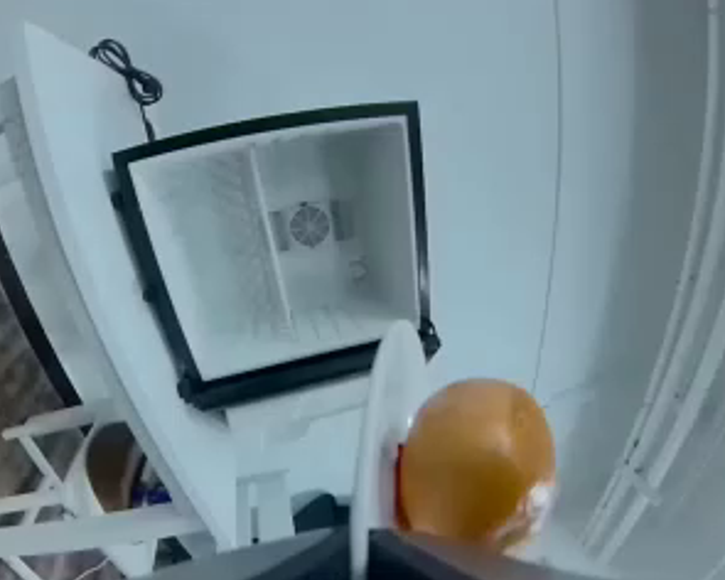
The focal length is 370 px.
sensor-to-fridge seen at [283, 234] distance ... 0.781 metres.
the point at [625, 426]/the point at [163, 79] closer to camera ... The point at [163, 79].
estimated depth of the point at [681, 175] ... 1.542 metres.
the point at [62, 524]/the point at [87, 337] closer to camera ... The point at [87, 337].
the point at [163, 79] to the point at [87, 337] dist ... 0.616 metres.
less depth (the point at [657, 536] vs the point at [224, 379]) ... The point at [224, 379].
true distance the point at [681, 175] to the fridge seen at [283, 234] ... 2.004 metres.
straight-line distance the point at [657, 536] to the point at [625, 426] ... 1.089 metres.
